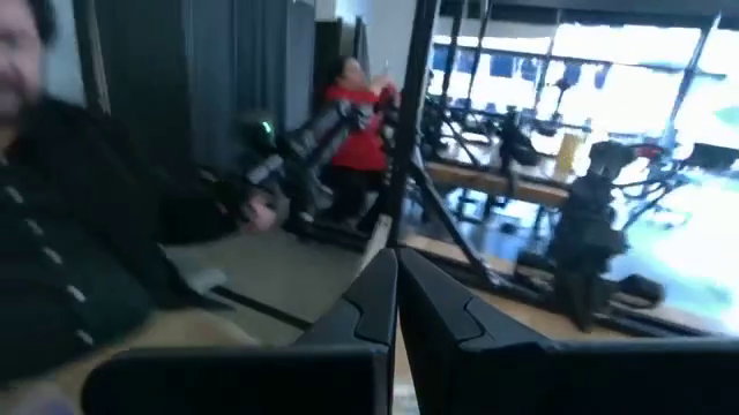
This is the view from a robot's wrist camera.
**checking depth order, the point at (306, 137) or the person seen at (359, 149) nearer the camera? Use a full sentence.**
Measured from the camera, the closer of the point at (306, 137) and the person seen at (359, 149) is the point at (306, 137).

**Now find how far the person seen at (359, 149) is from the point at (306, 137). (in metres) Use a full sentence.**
Taking depth into account, the point at (306, 137) and the person seen at (359, 149) are 1.42 m apart.

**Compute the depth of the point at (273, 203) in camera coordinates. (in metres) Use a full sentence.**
Measured from the camera, the point at (273, 203) is 0.77 m away.

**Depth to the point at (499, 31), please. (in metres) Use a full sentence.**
The depth at the point at (499, 31) is 4.14 m.

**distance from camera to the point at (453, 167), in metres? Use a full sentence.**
The camera's distance to the point at (453, 167) comes out to 1.76 m.

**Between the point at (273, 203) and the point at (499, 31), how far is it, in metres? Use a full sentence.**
The point at (273, 203) lies at a distance from the point at (499, 31) of about 4.21 m.

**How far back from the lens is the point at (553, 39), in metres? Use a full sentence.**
The estimated depth of the point at (553, 39) from the camera is 3.96 m.

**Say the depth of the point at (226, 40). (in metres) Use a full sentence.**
Along the camera's viewing axis, the point at (226, 40) is 2.46 m out.

